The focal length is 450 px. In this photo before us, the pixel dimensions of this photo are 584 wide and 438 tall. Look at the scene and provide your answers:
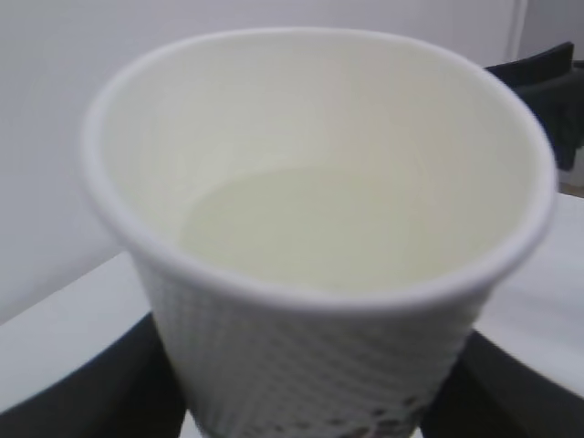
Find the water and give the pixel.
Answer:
(338, 228)

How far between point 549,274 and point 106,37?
0.453m

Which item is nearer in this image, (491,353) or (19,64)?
(491,353)

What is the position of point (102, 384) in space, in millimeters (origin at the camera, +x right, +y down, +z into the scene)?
(-30, 28, 71)

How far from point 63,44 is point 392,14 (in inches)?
21.73

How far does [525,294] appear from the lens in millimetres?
391

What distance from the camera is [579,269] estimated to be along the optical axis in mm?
415

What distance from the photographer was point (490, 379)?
72 mm

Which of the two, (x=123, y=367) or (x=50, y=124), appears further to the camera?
(x=50, y=124)

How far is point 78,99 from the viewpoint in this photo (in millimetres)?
402

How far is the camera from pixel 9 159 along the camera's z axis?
37.0cm

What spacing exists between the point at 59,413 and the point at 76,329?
360mm

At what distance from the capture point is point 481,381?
7.2 cm

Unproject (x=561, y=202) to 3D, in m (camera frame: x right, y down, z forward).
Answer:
(0.307, -0.002, 0.517)

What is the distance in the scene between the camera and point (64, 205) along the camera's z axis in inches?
16.55

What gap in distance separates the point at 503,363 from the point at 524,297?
356 mm

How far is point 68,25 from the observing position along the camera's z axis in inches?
14.89

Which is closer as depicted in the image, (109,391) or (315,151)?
(109,391)
